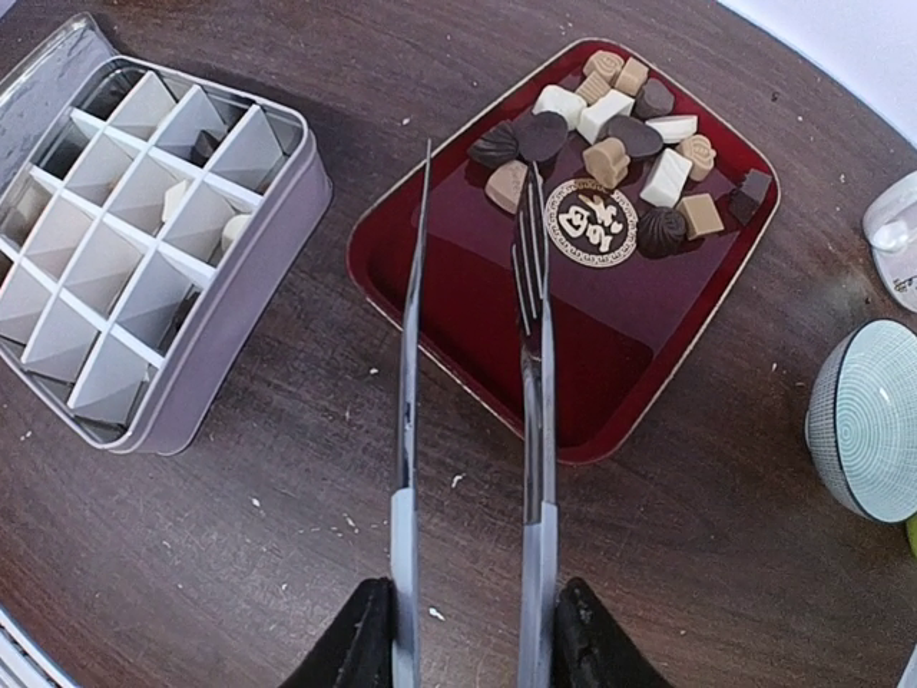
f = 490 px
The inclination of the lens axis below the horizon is 77 deg.
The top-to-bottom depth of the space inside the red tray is 0.018 m.
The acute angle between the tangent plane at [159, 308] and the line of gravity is 1 deg.
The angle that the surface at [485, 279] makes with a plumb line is 89 deg.
